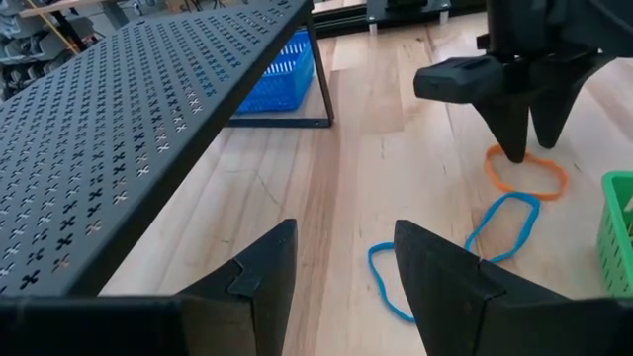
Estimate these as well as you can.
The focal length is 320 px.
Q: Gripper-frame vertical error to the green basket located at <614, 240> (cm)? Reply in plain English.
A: For the arm to point straight at the green basket located at <614, 240>, its up/down shift in the gripper frame is 3.2 centimeters down.
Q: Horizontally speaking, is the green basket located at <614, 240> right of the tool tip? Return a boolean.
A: true
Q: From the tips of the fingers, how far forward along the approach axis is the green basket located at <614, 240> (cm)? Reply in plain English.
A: The along-axis distance from the fingertips to the green basket located at <614, 240> works out to 5.1 centimeters.
